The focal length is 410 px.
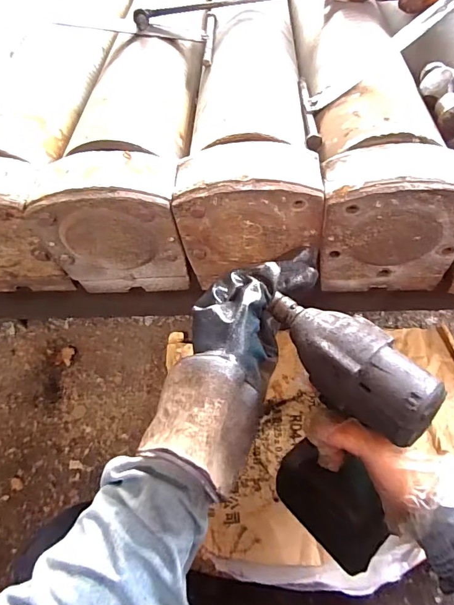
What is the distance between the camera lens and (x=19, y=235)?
18.79 inches

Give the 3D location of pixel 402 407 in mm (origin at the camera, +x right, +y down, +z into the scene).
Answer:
(121, 69, 289)

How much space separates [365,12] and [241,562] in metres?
0.91

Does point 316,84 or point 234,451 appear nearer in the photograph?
point 234,451

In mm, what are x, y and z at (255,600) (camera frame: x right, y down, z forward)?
(49, 479, 749)

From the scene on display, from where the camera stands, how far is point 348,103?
1.489 feet

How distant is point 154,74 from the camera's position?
54.5 cm

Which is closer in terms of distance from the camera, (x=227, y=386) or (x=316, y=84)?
(x=227, y=386)

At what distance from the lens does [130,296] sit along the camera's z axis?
102.4 cm

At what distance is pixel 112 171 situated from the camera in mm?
421

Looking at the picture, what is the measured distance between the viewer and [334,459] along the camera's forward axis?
373mm

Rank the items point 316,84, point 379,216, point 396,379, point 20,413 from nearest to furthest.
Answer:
point 396,379 < point 379,216 < point 316,84 < point 20,413

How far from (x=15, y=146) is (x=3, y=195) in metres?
0.08

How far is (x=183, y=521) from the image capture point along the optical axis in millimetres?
334

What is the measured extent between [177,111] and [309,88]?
18.8 centimetres

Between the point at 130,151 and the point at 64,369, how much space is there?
2.169ft

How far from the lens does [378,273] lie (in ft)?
1.64

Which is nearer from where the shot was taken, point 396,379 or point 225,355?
point 396,379

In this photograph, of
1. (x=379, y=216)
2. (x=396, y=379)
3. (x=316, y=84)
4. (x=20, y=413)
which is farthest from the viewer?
(x=20, y=413)

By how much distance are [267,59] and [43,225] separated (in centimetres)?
38.8

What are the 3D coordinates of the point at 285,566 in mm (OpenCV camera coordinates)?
(97, 417, 729)

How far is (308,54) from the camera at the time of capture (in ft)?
1.91

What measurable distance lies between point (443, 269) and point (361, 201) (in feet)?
0.56
